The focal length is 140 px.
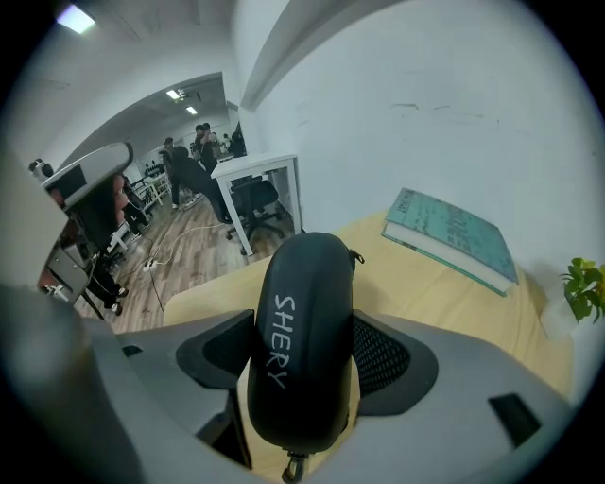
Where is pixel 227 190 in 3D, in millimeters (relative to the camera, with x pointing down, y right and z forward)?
(-350, -524, 888)

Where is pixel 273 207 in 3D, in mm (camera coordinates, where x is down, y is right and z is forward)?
(-456, -401, 1888)

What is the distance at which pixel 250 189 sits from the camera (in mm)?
1071

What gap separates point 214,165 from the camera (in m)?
2.506

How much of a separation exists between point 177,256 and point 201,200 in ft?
5.920

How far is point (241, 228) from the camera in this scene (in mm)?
1142

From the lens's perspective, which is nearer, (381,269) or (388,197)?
(381,269)

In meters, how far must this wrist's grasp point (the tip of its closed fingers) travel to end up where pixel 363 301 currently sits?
0.092

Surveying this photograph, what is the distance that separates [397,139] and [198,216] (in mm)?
2753

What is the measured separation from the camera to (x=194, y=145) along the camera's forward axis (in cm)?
213.0

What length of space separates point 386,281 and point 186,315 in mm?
278

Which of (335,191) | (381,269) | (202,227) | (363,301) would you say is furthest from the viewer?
(202,227)

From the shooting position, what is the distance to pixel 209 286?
0.183 meters

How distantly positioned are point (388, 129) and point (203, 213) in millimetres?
2735

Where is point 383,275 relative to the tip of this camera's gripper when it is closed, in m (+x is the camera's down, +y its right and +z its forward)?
(-0.007, 0.113, 0.065)

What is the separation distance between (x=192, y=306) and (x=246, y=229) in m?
1.438

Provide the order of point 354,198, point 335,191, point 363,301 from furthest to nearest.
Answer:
point 335,191, point 354,198, point 363,301

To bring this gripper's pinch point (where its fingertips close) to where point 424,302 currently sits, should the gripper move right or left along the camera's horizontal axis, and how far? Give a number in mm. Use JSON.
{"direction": "right", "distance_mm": 153}

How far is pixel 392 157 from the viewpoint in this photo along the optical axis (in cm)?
36.3

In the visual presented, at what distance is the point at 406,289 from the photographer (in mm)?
150

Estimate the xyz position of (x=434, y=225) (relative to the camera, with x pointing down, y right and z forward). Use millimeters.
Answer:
(-24, 206, 176)

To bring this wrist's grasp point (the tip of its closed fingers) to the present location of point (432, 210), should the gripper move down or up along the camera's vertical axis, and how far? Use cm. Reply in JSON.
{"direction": "up", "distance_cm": 11.0}

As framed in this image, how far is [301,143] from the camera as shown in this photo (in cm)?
83.2

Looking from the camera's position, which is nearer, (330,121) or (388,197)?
(388,197)

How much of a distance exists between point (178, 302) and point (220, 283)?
0.082 m

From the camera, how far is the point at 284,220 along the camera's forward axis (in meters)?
1.748

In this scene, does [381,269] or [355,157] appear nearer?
[381,269]
